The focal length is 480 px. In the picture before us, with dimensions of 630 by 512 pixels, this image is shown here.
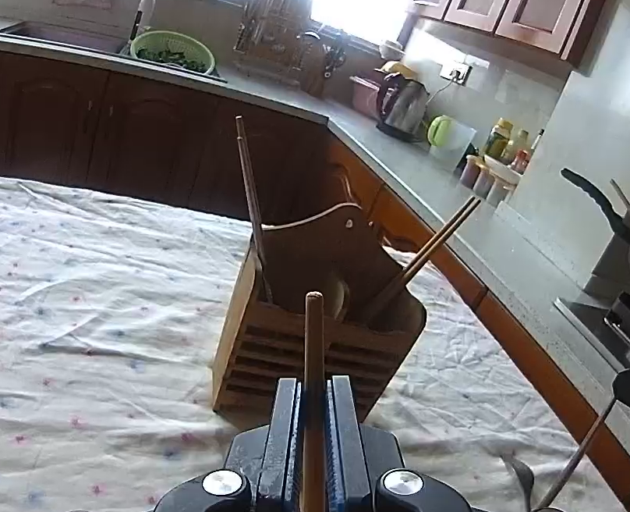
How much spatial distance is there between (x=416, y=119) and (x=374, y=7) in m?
0.821

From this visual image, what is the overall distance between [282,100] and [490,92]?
776mm

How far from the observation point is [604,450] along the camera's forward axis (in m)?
0.541

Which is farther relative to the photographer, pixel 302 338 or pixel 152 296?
pixel 152 296

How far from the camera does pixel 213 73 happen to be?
60.54 inches

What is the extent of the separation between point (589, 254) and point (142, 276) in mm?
928

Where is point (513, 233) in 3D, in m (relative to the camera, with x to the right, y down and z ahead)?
(0.490, -0.057, 1.122)

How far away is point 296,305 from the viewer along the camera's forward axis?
403 mm

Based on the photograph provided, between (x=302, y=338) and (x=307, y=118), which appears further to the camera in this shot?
(x=307, y=118)

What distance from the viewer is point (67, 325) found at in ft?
1.308

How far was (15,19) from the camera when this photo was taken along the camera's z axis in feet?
4.722

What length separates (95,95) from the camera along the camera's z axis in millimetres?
1279

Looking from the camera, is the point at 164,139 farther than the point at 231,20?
No

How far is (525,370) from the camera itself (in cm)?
71.2

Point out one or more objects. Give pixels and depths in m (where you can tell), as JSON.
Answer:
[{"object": "wooden chopstick", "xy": [309, 496]}, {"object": "wooden utensil holder", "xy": [269, 352], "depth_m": 0.369}]

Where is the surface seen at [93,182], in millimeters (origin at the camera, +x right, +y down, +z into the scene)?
(-709, -240, 1419)

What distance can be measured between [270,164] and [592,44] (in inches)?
41.37

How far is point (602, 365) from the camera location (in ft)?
2.106
